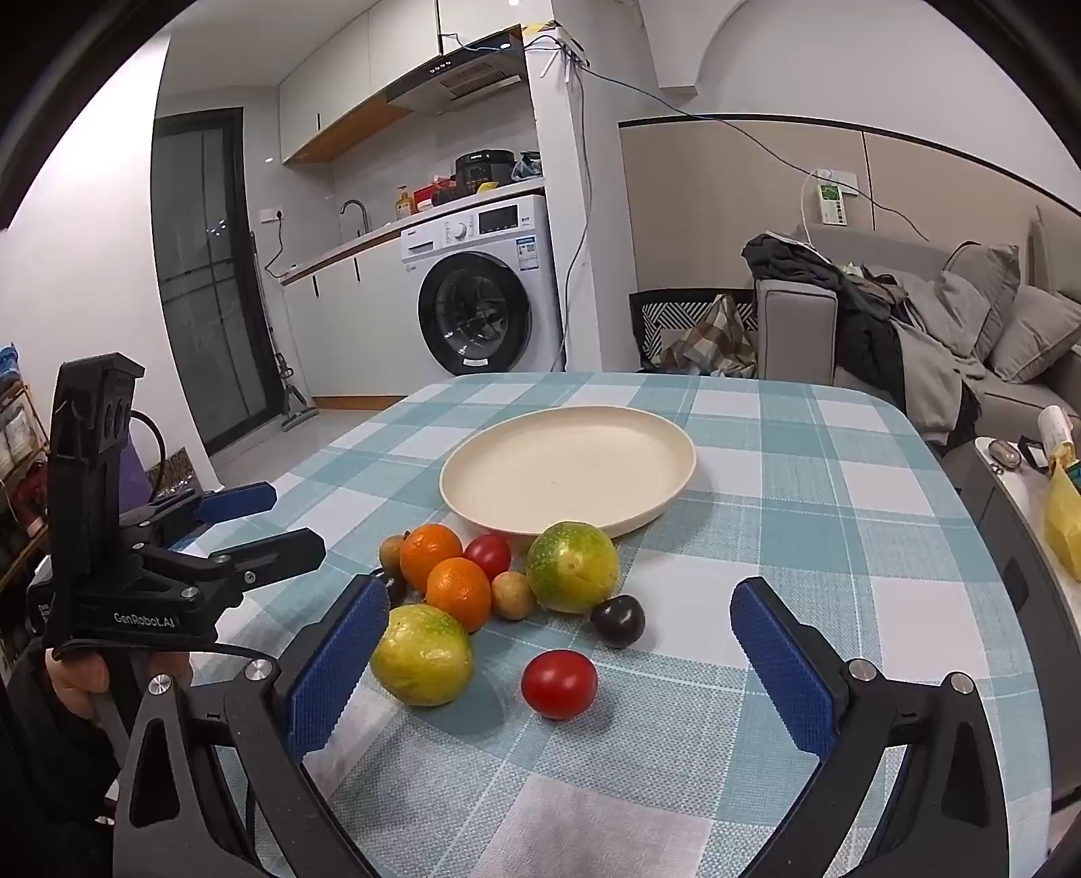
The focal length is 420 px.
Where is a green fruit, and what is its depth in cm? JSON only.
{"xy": [572, 565], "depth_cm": 18.5}
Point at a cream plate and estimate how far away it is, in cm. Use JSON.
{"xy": [609, 467], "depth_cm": 33.8}
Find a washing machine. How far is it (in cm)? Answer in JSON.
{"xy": [478, 266], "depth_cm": 126.3}
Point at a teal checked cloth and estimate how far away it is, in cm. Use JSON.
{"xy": [816, 492], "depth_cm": 27.4}
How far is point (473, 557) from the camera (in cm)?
22.8
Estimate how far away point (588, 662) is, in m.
0.160
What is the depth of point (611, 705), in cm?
16.2
